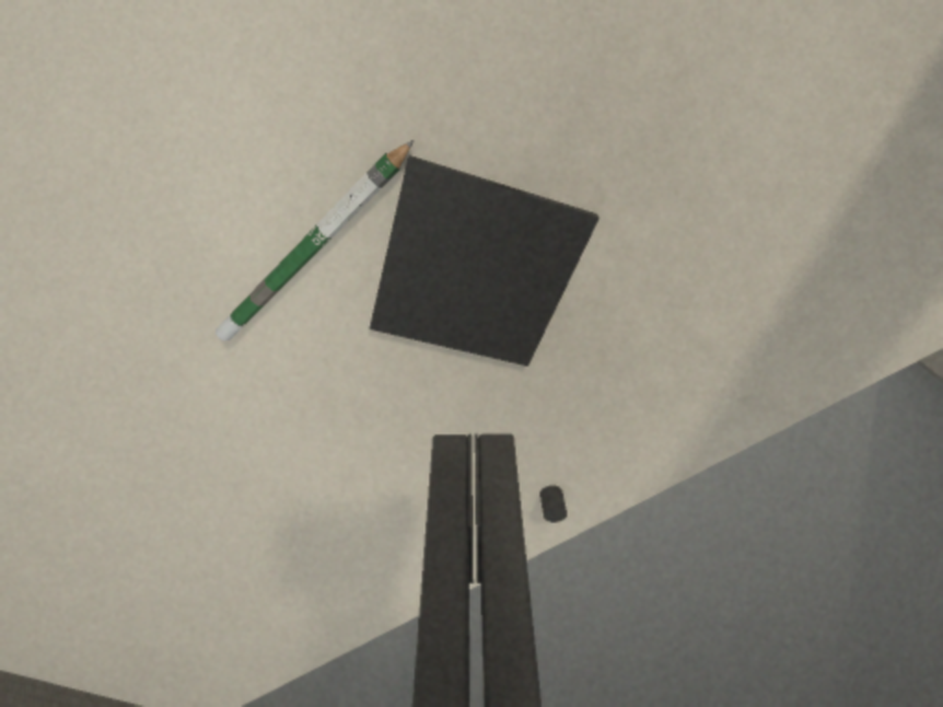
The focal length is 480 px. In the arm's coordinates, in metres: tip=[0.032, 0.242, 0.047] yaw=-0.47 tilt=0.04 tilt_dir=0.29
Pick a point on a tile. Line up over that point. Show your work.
Tile: pixel (476, 264)
Going straight down, the gripper lands at: (464, 268)
Gap right in the picture ≈ 0.004 m
Gap up in the picture ≈ 0.002 m
Picture right, in the arm's axes = (cos(yaw), sin(yaw)) = (cos(-0.47), sin(-0.47)) = (0.892, -0.453)
Picture up, in the arm's axes = (-sin(yaw), cos(yaw)) = (0.453, 0.892)
Move = gap right × picture right + gap up × picture up = 0.004 × (0.892, -0.453) + 0.002 × (0.453, 0.892) = (0.004, 0.000) m
New position = tip + move = (0.032, 0.242) + (0.004, 0.000) = (0.036, 0.242) m
Length of the move = √(0.004² + 0.000²) = 0.004 m
Lined up to begin with (within 0.02 m)? 0.004 < 0.02, so yes
